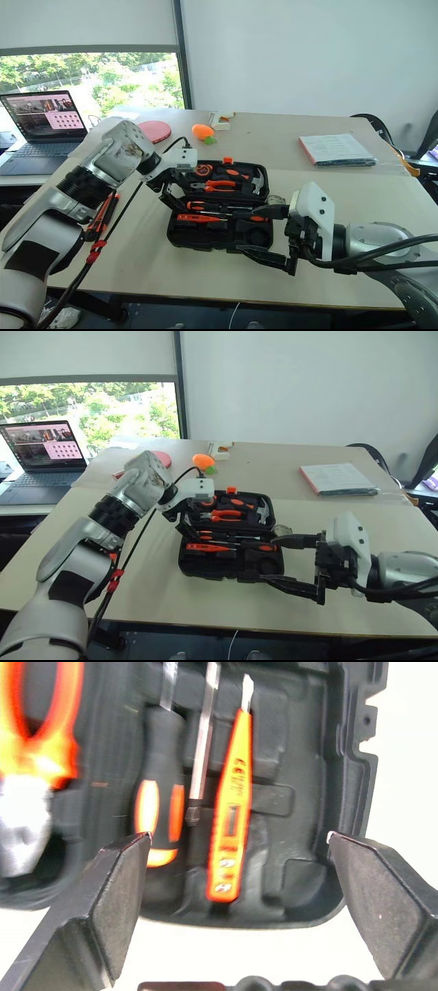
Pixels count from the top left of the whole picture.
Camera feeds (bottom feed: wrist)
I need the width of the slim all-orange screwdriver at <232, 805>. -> 1.9 centimeters
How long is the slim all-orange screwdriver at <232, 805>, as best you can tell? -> 11.1 centimeters
